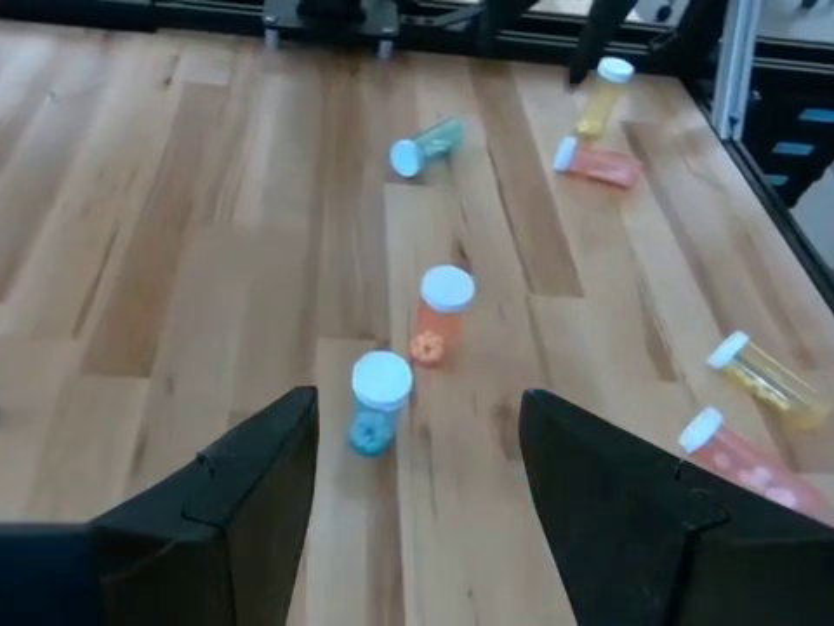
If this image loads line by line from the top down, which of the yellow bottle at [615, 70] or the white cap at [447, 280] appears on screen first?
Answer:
The yellow bottle
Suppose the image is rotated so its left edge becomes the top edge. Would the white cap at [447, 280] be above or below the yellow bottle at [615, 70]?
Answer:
Above
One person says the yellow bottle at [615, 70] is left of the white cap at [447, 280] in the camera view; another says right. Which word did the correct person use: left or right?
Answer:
Right
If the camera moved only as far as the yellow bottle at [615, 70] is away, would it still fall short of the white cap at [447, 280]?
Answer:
No
